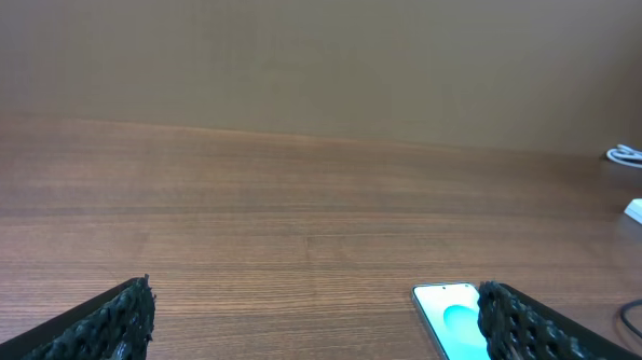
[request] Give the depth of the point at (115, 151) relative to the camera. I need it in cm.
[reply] 48.2 centimeters
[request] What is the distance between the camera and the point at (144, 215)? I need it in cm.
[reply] 37.8 centimeters
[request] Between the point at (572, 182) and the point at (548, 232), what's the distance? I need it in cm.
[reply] 22.4 centimeters
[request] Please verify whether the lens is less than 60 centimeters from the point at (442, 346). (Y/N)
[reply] Y
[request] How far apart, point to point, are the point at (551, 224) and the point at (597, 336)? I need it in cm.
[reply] 50.2 centimeters
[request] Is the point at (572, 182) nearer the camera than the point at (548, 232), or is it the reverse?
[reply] the point at (548, 232)
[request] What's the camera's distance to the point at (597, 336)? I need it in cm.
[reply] 6.5 centimeters
